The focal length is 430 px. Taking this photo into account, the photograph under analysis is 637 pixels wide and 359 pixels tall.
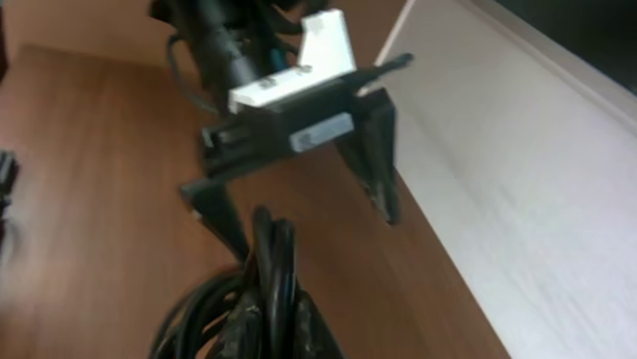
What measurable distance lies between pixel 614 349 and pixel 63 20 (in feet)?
3.513

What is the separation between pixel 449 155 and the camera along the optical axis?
875 millimetres

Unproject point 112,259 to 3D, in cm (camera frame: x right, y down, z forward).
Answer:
(-27.6, 10.7, 55.3)

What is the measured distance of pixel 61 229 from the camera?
55.4cm

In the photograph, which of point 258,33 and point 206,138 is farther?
point 258,33

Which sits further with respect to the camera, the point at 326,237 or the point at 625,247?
the point at 326,237

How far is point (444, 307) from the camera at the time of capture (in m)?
0.744

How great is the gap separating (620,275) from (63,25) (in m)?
1.037

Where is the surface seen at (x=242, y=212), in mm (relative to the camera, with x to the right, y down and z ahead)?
(-129, 55, 715)

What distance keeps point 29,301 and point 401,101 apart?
2.742 feet

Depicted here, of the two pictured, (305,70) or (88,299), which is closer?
(305,70)

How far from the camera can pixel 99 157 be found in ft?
2.213

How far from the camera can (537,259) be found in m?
0.693

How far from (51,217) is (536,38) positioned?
2.667 ft

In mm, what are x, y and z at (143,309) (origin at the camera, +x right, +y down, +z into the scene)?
(-218, 162, 522)

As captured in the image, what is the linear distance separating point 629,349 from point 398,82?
67.9 cm

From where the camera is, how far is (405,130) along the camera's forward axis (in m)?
1.003

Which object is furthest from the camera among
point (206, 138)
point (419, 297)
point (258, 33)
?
point (419, 297)

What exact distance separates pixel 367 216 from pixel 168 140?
0.404 metres

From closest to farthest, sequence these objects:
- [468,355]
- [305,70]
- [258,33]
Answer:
[305,70]
[258,33]
[468,355]

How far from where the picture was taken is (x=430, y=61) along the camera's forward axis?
0.952 metres

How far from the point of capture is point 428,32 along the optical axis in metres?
0.965

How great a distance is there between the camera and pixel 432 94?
3.065 ft
